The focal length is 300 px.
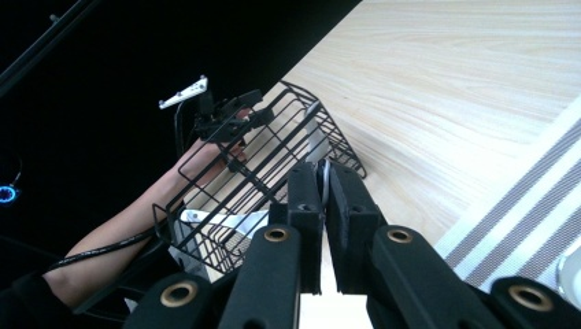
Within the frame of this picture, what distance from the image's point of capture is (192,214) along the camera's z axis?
0.359 meters

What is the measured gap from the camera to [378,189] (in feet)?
1.161

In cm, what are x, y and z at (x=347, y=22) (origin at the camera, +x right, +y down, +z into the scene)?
(12.8, -31.7, 66.3)

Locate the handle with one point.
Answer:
(324, 180)

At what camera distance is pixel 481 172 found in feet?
0.976

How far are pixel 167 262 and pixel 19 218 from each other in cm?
91.3

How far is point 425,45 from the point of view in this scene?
0.463m

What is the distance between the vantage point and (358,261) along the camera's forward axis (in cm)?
7.7

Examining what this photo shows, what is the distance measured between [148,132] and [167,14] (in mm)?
446

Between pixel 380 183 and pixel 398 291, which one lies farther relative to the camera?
pixel 380 183

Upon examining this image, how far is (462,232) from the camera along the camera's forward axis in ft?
0.900

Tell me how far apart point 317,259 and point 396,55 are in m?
0.489

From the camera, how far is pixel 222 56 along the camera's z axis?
114.4 centimetres

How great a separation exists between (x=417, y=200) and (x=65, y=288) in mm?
514

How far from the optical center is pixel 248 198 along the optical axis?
1.587ft

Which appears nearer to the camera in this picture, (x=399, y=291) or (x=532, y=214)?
(x=399, y=291)

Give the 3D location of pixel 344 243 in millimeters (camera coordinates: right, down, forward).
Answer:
(14, 20, 76)

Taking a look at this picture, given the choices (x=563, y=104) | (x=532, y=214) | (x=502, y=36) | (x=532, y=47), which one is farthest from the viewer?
(x=502, y=36)
